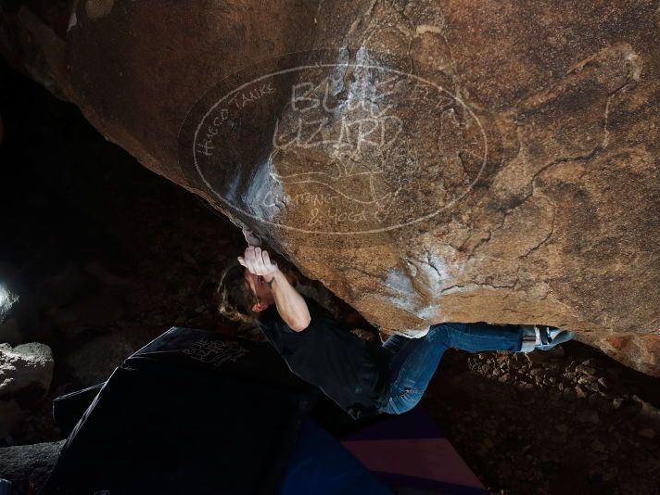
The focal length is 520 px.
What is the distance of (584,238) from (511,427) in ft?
4.74

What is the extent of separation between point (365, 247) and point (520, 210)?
1.39 ft

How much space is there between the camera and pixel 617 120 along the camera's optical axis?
1.20m

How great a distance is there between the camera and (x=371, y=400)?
6.57 feet

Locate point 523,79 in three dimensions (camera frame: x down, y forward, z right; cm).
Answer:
(-39, 119, 45)

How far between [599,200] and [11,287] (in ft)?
10.8

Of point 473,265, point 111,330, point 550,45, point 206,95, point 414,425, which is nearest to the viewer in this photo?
point 550,45

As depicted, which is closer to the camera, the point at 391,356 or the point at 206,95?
the point at 206,95

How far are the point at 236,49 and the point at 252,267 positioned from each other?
2.16 ft

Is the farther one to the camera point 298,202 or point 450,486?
point 450,486

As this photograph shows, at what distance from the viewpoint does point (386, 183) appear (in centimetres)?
133

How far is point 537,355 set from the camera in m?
2.54

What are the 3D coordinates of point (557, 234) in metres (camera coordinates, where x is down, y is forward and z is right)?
(-0.03, 1.31, 0.58)

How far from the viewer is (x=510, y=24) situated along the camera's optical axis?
1.17 metres

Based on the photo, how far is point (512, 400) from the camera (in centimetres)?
250

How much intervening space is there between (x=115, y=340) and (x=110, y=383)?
1070mm

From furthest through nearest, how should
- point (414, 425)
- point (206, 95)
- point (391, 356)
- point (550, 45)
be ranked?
point (414, 425) → point (391, 356) → point (206, 95) → point (550, 45)

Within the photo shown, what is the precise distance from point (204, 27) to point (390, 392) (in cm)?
145

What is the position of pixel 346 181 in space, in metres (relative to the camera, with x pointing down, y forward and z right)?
(-0.17, 1.36, 0.04)

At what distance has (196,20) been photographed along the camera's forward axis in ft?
5.29

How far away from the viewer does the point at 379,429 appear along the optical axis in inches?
94.9

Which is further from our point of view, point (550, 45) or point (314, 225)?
point (314, 225)

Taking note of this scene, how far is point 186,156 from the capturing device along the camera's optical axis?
1.75 meters
